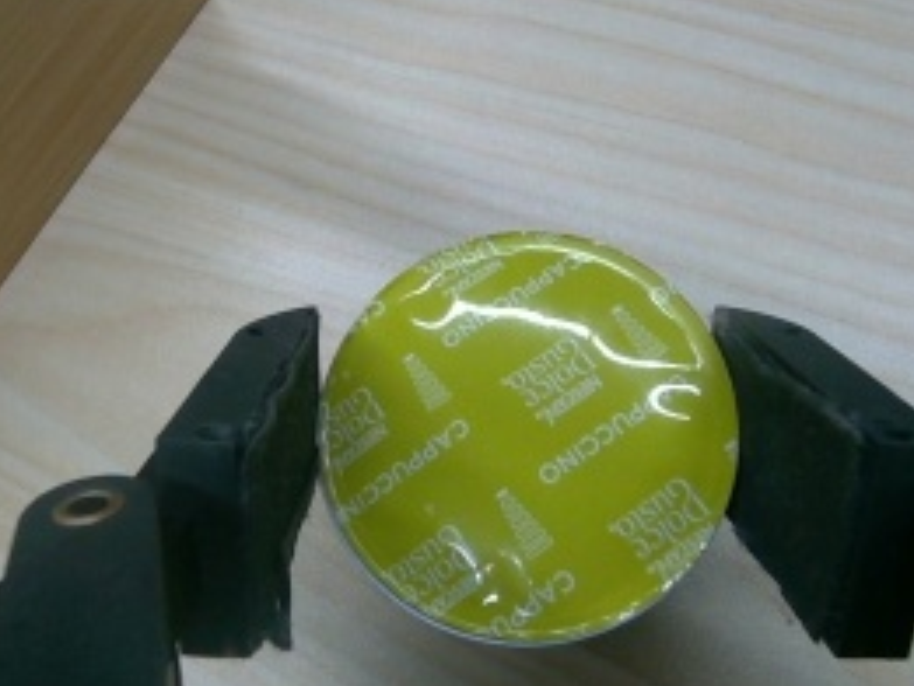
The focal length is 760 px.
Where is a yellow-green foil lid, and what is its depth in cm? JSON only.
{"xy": [527, 428], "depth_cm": 8.2}
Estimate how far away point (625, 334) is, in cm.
8.5
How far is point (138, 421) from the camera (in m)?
0.146
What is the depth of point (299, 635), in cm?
12.6
